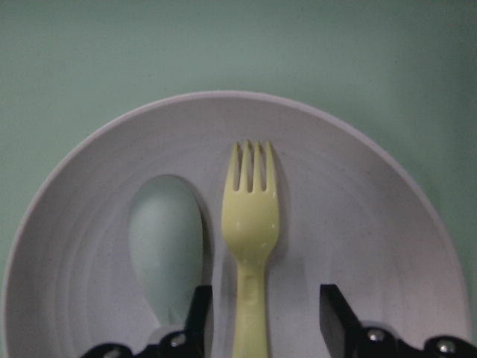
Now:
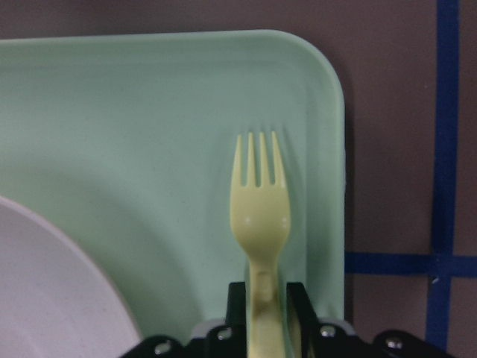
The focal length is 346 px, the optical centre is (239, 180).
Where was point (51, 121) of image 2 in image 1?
[315, 47]
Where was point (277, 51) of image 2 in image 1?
out of view
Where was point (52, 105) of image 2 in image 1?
[318, 31]
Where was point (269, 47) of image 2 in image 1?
out of view
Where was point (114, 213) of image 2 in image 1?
[380, 143]
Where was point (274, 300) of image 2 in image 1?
moved
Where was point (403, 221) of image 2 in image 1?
out of view
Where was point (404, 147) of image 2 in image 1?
out of view
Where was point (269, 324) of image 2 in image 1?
moved
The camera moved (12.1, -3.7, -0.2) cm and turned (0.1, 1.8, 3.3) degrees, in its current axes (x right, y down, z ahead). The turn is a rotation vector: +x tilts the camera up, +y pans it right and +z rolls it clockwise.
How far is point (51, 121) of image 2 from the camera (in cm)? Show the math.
Same point in image 1: (315, 47)
Lens distortion: small
Corrected for the turn = (315, 47) rotated by (-0.1, -1.8, -3.3) degrees = (296, 45)
Disparity in x = 296 - 51 = 245 px
Pixels from centre = 296 - 239 = 57 px
Depth = (focal length * move right - pixels from centre * move ahead) / disparity = (346 * 12.1 - 57 * (-0.2)) / 245 = (4186.6 - (-11.4)) / 245 = 4198 / 245 = 17.1 cm
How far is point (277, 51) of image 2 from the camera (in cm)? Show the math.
Same point in image 1: out of view, so can't triangulate
Estimated depth ≈ 16.0 cm
